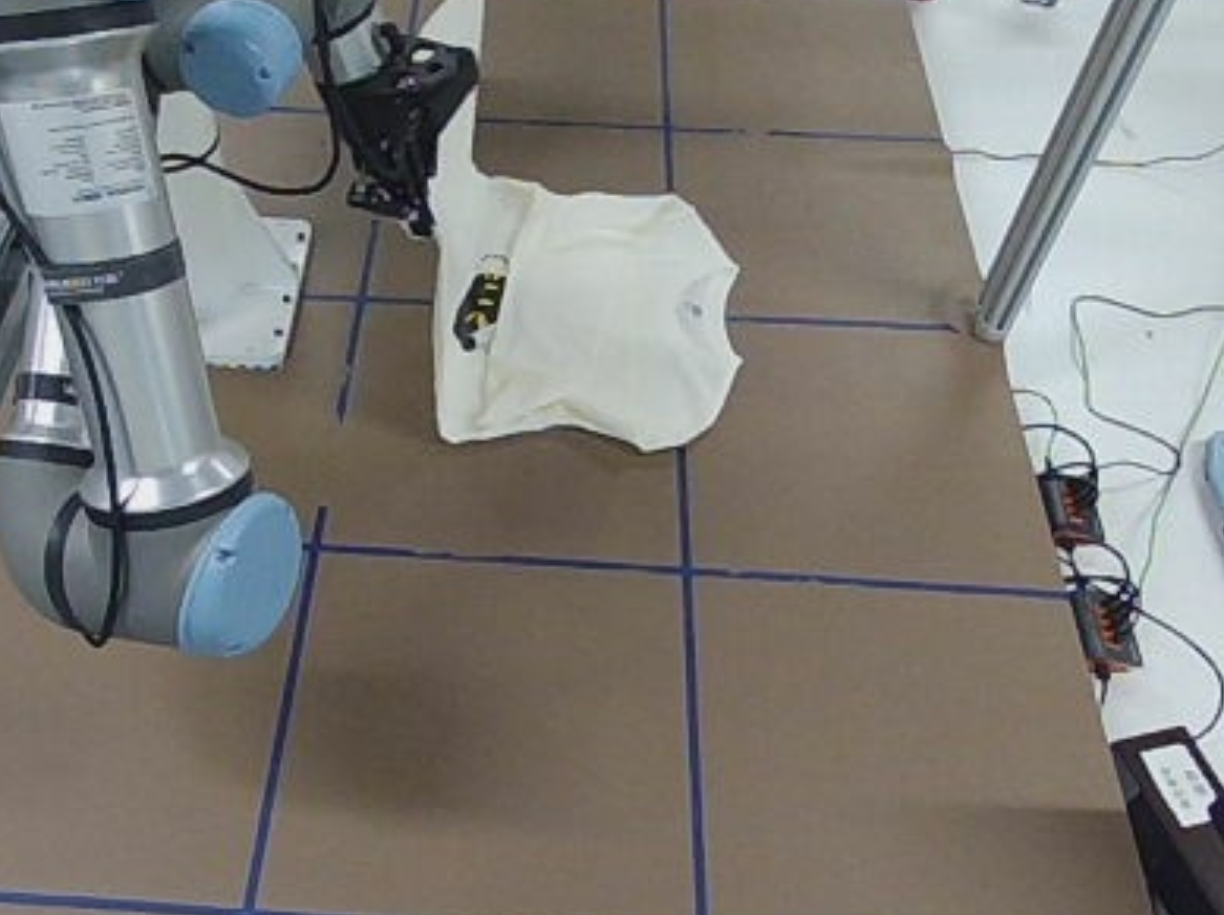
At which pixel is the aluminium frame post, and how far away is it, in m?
(1106, 111), 1.164 m
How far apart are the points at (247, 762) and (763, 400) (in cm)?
74.0
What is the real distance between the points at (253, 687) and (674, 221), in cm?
87.4
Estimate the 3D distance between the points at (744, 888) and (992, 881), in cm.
22.4
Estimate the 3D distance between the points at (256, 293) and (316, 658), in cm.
53.5
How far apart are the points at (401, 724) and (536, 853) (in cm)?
18.3
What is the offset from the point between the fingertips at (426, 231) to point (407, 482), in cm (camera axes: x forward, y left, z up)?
20.0, 2.9, -22.2
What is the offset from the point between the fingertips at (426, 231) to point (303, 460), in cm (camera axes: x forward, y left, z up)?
21.7, 14.8, -19.5
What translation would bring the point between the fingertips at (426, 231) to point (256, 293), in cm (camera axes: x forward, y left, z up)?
34.9, 22.6, 2.9
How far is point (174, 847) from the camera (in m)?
1.059
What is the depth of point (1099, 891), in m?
1.037
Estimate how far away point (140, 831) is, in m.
1.066
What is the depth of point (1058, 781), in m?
1.097
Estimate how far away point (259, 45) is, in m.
0.793
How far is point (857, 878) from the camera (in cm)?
104.3
